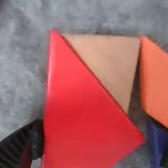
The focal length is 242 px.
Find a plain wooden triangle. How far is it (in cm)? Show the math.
Position in the image: (111, 61)
Endpoints: (94, 73), (138, 38)
Size in pixels = √((138 − 94)² + (73 − 38)²) = 56 px
True size ≈ 2.3 cm
Depth = focal length × true size / size in pixels = 242 × 2.3 / 56 = 9.9 cm
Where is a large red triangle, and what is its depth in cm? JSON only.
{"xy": [84, 123], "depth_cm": 10.7}
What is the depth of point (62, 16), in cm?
10.2
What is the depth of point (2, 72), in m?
0.110
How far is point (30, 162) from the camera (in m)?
0.109
